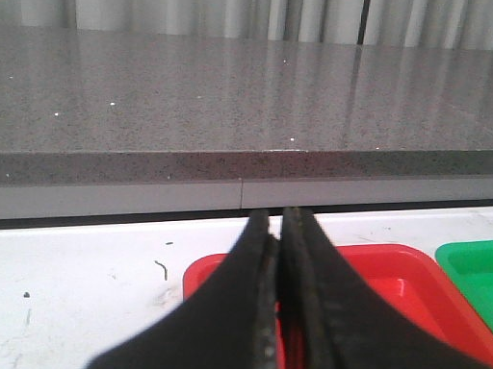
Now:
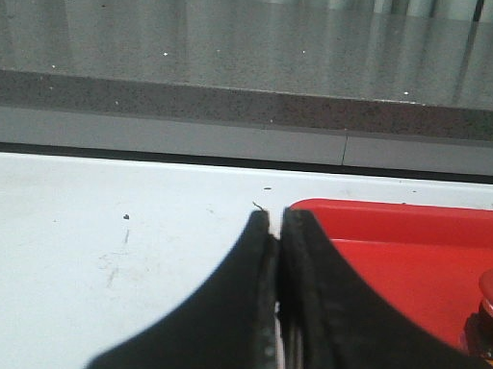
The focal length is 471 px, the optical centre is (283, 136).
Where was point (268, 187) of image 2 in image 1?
[169, 242]
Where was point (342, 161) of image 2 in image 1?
[239, 205]
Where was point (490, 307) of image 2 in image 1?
hidden
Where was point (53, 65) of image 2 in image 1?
out of view
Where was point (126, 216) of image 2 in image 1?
[26, 294]
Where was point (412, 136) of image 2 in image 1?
[300, 178]
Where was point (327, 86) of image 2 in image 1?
[220, 139]
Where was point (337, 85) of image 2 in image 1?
[229, 135]
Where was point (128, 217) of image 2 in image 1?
[28, 295]
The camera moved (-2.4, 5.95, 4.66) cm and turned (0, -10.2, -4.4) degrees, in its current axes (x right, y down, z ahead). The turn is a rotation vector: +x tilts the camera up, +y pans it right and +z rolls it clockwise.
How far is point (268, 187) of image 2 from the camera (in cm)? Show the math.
In image 1: (169, 242)
Lens distortion: small
Without the rotation = (169, 242) rotated by (0, 10.2, 4.4) degrees = (247, 233)
Disparity in y = 233 - 187 = 46 px
Pixels from centre = 233 - 136 = 97 px
Depth = (focal length × move down - pixels from centre × move ahead) / disparity = (471 × 5.95 - 97 × 4.66) / 46 = (2802.45 - 452.02) / 46 = 2350.43 / 46 = 51.1 cm
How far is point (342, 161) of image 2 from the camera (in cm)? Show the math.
In image 1: (239, 205)
Lens distortion: small
Without the rotation = (239, 205) rotated by (0, 10.2, 4.4) degrees = (318, 205)
Disparity in y = 205 - 161 = 44 px
Pixels from centre = 205 - 136 = 69 px
Depth = (focal length × move down - pixels from centre × move ahead) / disparity = (471 × 5.95 - 69 × 4.66) / 44 = (2802.45 - 321.54) / 44 = 2480.91 / 44 = 56.4 cm
